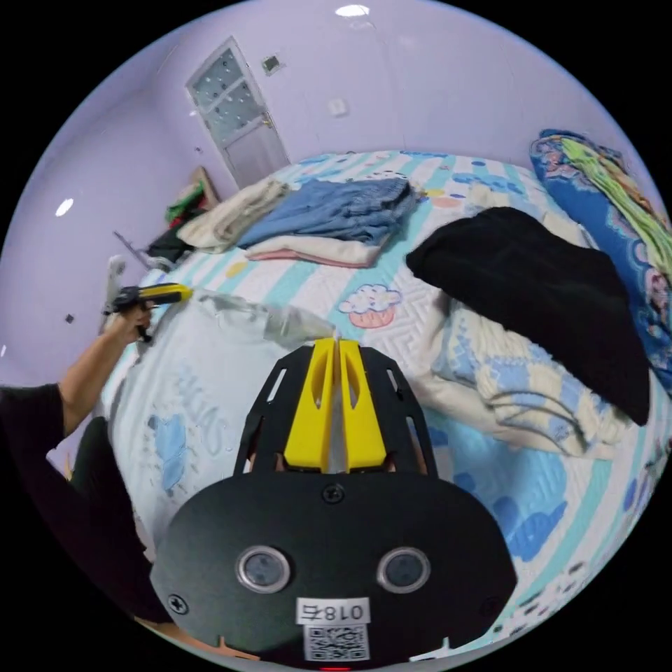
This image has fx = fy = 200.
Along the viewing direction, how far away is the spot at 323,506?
4.2 cm
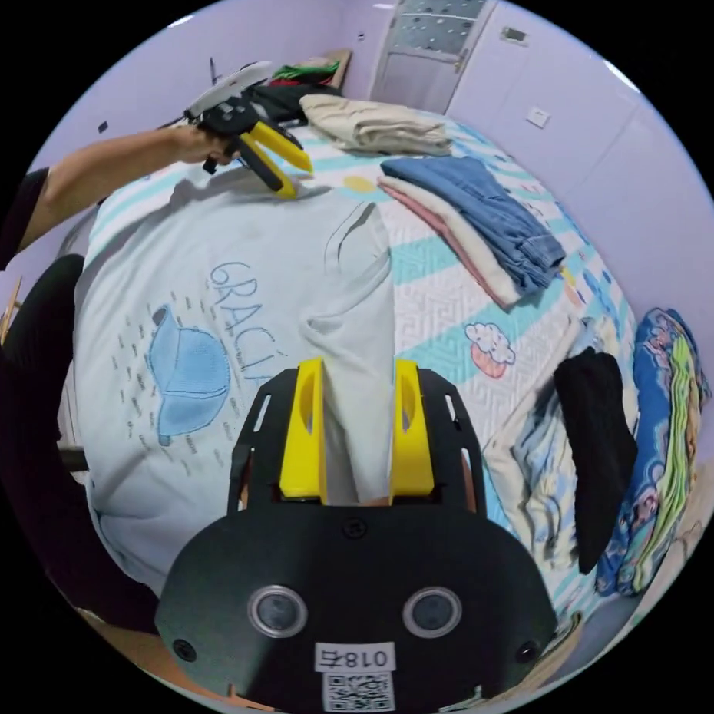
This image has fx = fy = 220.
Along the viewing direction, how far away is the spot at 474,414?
22.0 cm
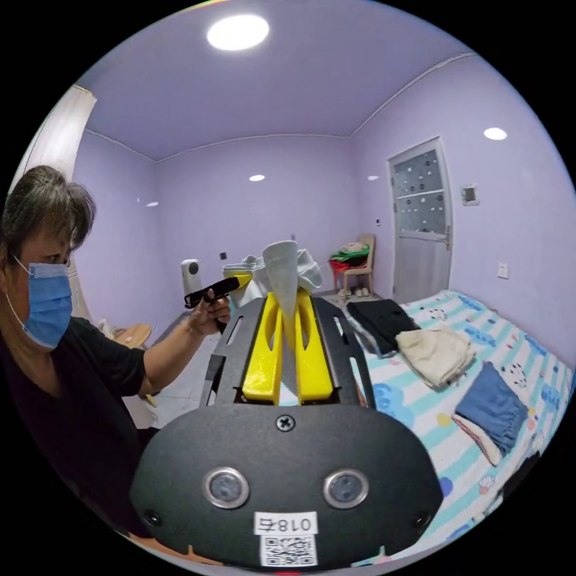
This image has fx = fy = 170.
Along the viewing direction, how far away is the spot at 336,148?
210.6 cm
